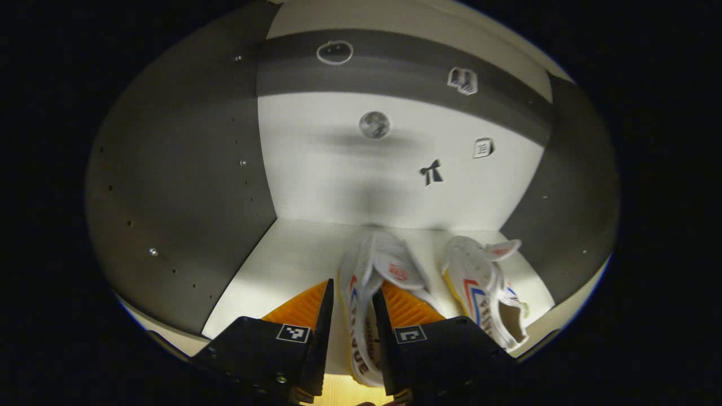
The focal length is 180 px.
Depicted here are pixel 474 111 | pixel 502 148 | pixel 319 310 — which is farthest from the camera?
pixel 502 148

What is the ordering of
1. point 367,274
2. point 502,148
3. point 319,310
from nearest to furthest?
1. point 319,310
2. point 367,274
3. point 502,148

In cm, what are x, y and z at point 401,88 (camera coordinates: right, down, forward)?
(4.9, -15.6, 16.3)

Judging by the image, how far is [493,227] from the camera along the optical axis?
1.079 ft

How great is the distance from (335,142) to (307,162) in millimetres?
54

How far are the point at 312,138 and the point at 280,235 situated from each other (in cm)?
18.0

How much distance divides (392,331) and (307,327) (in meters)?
0.04

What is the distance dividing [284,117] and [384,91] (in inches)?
5.19

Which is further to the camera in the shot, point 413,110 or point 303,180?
point 303,180

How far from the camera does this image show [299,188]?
280mm

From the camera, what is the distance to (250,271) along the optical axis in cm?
19.1

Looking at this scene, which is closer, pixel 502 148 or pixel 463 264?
pixel 463 264

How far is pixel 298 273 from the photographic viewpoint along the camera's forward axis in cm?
20.7

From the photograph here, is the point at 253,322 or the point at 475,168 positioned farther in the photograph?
the point at 475,168

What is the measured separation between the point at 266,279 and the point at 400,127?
0.27m

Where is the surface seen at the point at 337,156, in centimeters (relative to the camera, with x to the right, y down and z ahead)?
(-3.1, -7.8, 23.7)

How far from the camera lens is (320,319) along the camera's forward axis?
8.3 cm

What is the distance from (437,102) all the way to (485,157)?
12.3cm

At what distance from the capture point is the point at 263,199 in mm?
262

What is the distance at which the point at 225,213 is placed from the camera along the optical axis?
163mm

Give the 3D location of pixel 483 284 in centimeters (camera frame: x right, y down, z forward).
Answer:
(12.0, 8.5, 12.8)

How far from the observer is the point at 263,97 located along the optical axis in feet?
0.56

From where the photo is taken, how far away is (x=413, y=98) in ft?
0.56
